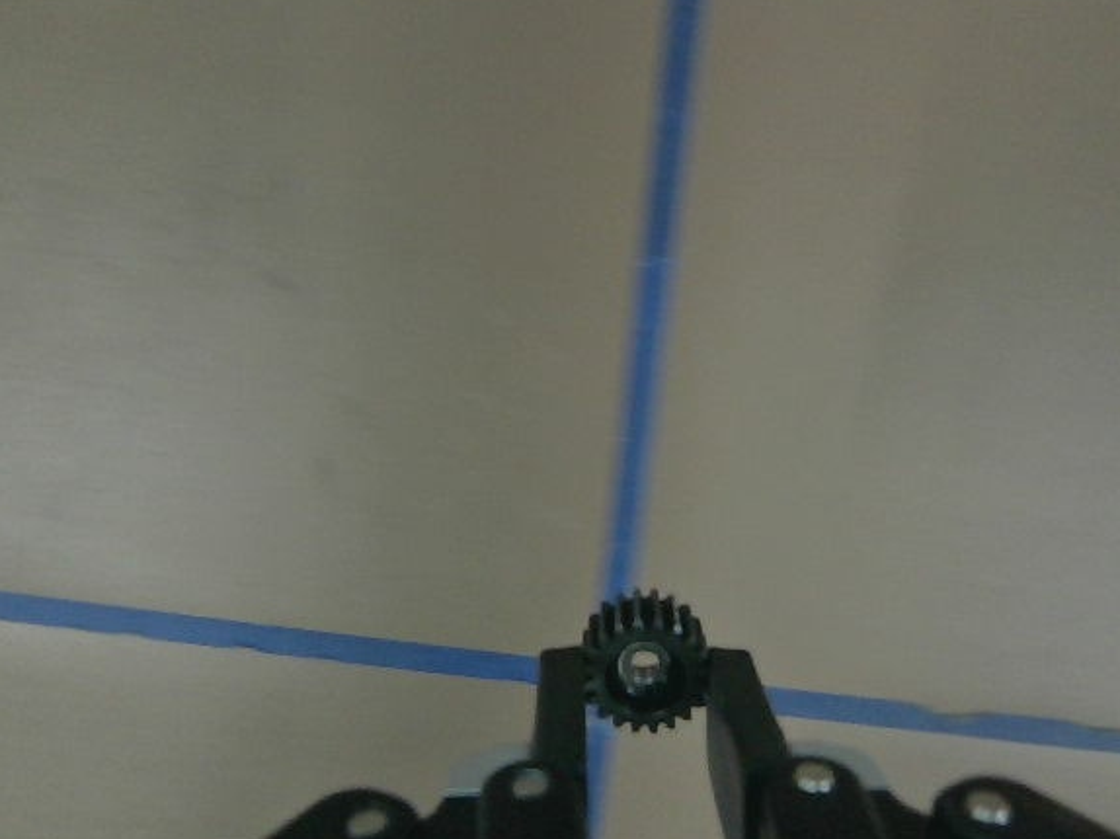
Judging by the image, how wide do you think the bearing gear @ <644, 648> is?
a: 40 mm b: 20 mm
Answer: b
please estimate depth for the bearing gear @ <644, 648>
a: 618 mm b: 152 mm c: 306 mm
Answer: b
